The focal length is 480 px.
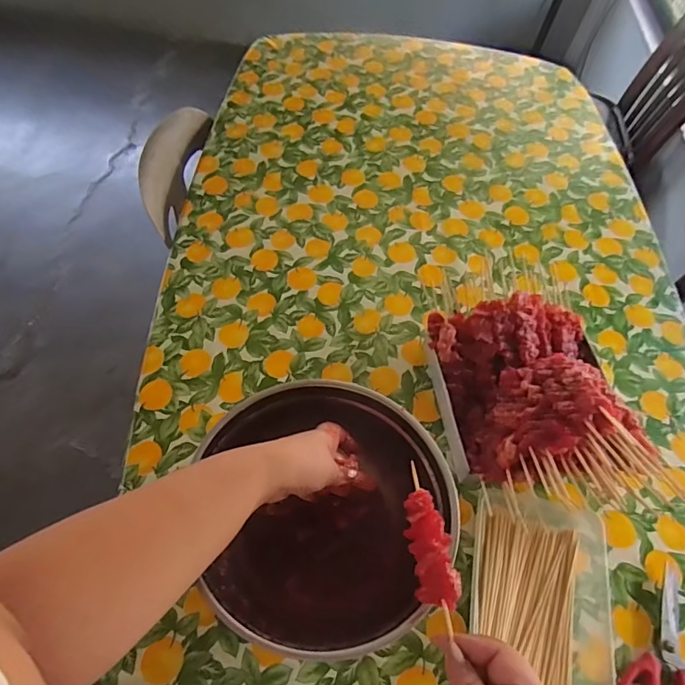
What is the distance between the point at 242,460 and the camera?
1.326 feet

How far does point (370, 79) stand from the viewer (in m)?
1.14

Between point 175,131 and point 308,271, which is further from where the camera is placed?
point 175,131

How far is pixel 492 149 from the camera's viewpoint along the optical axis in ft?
3.42

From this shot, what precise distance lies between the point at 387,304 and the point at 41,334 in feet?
4.13

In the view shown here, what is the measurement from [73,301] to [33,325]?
15.2 centimetres

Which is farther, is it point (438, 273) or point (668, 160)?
point (668, 160)

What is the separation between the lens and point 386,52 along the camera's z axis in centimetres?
121.1

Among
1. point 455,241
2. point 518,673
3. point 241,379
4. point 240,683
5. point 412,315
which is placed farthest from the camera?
point 455,241

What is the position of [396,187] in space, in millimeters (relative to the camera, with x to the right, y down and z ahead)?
(100, -292, 955)

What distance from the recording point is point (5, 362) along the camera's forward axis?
141.0cm

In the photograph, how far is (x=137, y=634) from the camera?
328mm

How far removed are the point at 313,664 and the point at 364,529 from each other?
15.8 cm

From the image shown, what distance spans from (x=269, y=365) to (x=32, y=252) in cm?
151.0

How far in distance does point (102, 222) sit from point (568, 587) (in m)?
1.74

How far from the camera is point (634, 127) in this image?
5.411 ft

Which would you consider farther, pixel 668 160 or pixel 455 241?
pixel 668 160

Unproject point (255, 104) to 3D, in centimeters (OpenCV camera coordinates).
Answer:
(-18.7, -49.7, 105.5)

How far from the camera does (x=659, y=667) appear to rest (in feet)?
1.75

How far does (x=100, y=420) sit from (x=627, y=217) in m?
1.39

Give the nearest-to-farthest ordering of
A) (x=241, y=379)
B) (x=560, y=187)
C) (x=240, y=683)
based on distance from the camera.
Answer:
(x=240, y=683) < (x=241, y=379) < (x=560, y=187)

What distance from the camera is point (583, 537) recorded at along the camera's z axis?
61.1 centimetres

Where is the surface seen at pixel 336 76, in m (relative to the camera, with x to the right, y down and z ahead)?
(-0.016, -0.590, 1.136)
